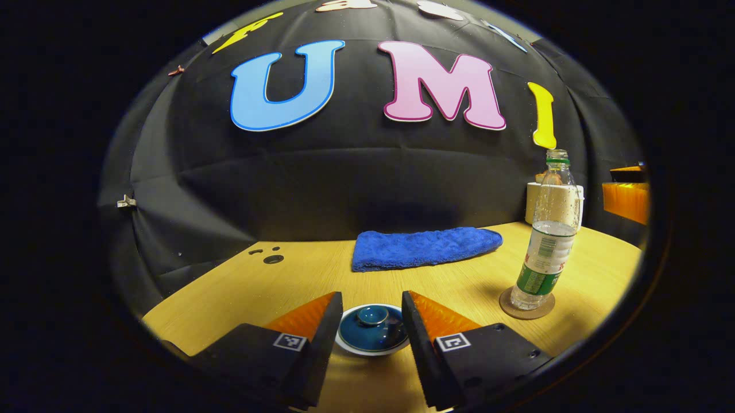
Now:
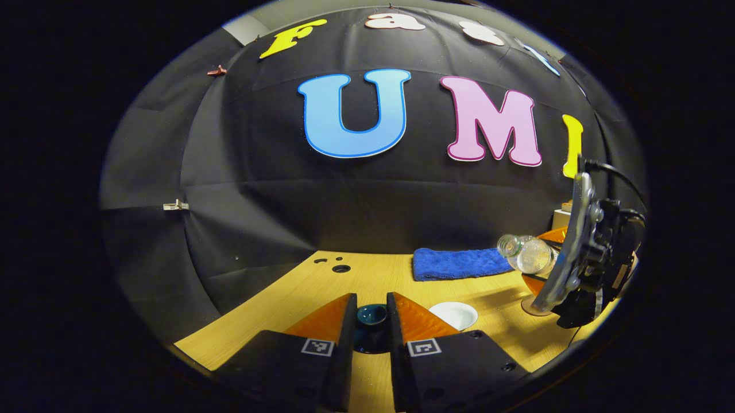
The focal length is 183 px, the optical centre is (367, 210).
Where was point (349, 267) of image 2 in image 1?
[282, 257]
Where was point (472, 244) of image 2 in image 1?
[431, 225]
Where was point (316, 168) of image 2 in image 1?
[242, 147]
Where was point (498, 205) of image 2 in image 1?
[456, 174]
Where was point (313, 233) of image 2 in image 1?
[248, 222]
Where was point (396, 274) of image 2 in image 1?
[333, 263]
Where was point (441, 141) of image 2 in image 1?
[377, 102]
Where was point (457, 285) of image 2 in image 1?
[408, 277]
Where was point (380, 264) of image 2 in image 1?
[317, 253]
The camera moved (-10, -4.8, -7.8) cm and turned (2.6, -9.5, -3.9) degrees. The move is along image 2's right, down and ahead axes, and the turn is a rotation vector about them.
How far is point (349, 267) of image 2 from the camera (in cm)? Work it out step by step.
In image 1: (282, 257)
Lens distortion: too large to triangulate
Estimated depth: about 51.7 cm
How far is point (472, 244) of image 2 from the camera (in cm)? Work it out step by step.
In image 1: (431, 225)
Lens distortion: too large to triangulate
Estimated depth: about 52.4 cm
